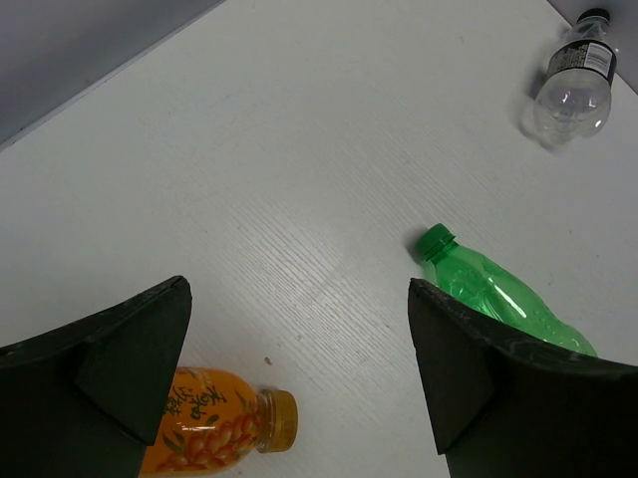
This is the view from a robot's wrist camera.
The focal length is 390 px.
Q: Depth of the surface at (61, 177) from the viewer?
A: roughly 29.2 cm
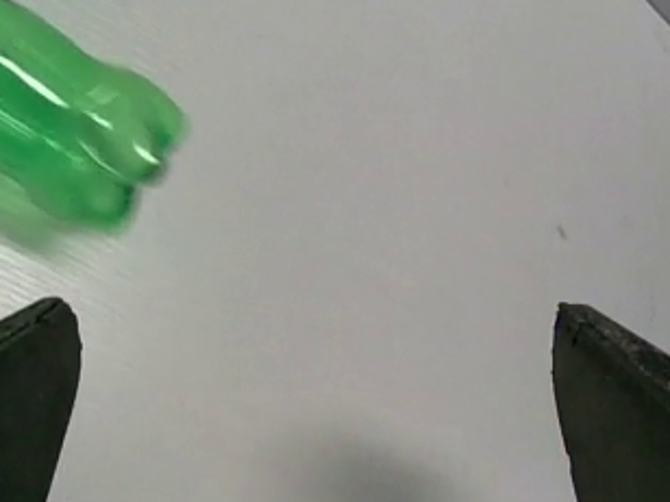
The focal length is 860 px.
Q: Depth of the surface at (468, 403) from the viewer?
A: roughly 48.1 cm
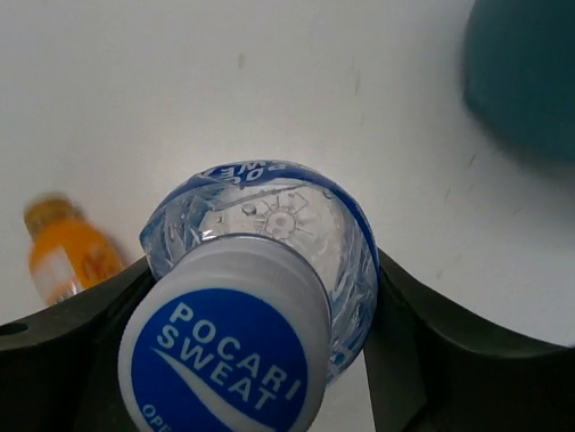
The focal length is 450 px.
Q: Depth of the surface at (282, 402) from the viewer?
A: roughly 7.3 cm
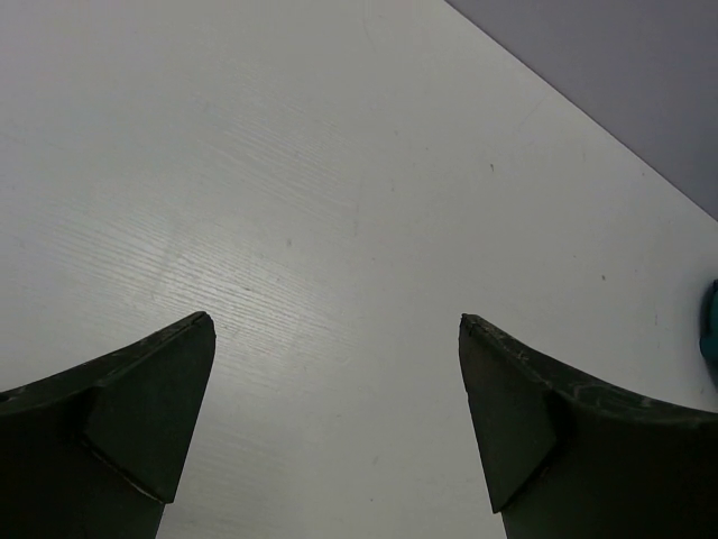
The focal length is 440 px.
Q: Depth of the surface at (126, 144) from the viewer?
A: roughly 31.6 cm
